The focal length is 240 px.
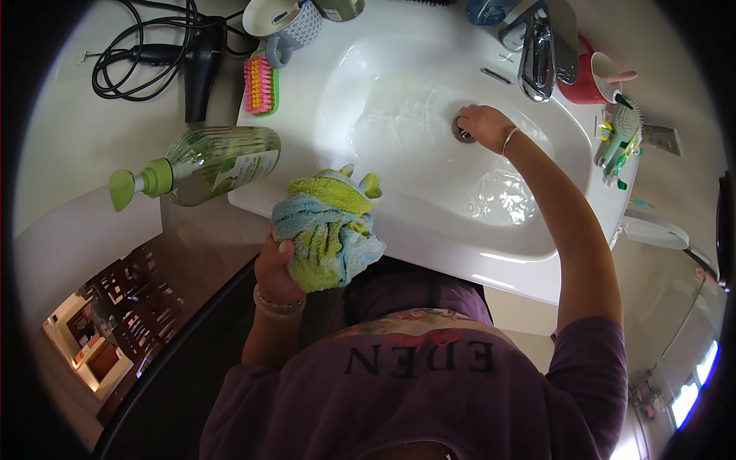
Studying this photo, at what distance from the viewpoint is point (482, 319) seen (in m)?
0.36

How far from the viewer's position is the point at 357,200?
0.23m

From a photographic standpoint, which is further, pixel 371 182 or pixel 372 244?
pixel 371 182

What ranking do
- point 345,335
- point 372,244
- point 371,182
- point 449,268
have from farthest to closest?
1. point 449,268
2. point 371,182
3. point 372,244
4. point 345,335

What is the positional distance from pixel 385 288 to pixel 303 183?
260 mm

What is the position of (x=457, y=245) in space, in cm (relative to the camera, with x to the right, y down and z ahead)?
(15.6, 2.9, 42.6)

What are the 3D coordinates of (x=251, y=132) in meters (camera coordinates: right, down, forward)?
(-0.179, -0.143, 0.291)

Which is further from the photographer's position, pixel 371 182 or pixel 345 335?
pixel 371 182

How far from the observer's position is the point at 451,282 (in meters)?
0.39

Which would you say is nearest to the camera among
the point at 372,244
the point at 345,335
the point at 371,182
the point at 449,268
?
the point at 345,335

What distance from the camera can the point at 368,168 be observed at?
0.44 m

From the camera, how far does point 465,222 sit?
0.45 meters

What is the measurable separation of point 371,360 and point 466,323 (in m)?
0.10

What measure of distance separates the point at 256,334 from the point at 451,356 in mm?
255

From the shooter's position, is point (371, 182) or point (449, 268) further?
point (449, 268)

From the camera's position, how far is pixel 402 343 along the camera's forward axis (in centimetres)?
19.8

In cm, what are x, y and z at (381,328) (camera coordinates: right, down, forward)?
(0.7, 9.9, 22.6)

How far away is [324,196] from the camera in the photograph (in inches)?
7.42

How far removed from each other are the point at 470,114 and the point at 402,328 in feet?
1.15

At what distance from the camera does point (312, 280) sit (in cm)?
21.9

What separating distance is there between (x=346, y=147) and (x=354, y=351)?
13.11 inches

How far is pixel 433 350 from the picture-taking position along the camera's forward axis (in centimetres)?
18.8

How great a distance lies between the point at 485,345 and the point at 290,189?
215 mm
